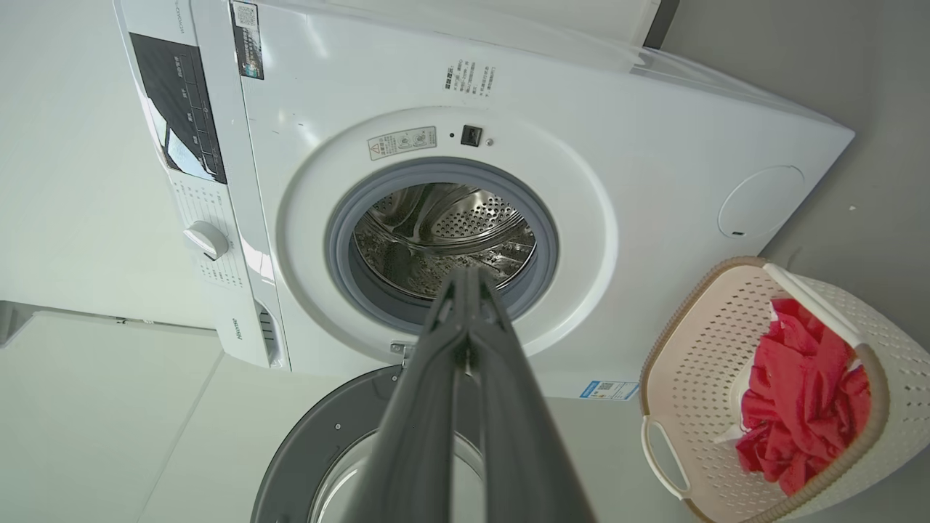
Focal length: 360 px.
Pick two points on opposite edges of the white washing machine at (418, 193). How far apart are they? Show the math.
Physical span ≈ 81.9 cm
Opposite edges: (167, 173), (783, 223)
Span in pixels = sqrt((783 - 167)^2 + (223 - 173)^2) = 618 px
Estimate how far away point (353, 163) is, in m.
0.433
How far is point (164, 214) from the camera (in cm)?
116.0
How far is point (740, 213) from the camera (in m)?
0.473
